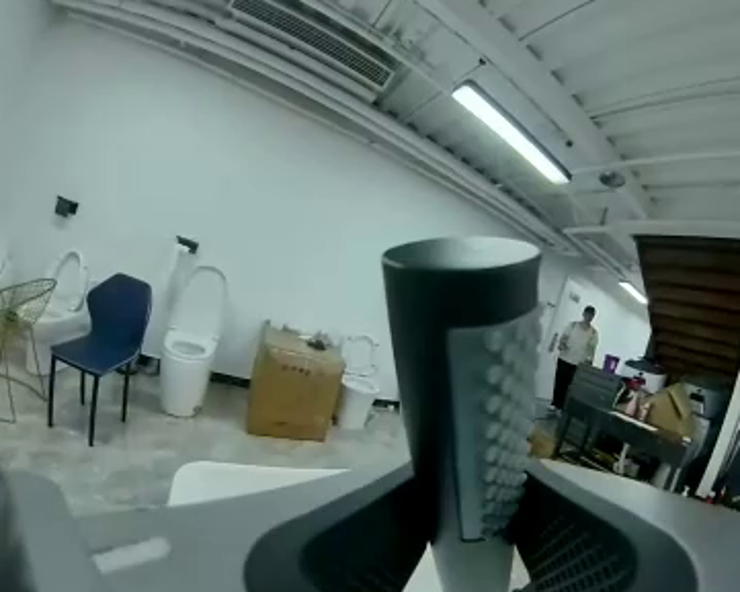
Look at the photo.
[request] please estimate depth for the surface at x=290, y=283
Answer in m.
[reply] 2.986 metres
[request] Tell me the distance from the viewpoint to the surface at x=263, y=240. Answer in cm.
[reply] 287.8 centimetres
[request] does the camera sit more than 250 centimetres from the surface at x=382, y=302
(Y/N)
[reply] Y
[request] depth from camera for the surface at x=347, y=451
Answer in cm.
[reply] 232.2 centimetres
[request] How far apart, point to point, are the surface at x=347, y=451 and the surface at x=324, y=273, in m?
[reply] 1.616 metres
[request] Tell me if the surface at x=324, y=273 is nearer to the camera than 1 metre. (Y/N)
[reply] N
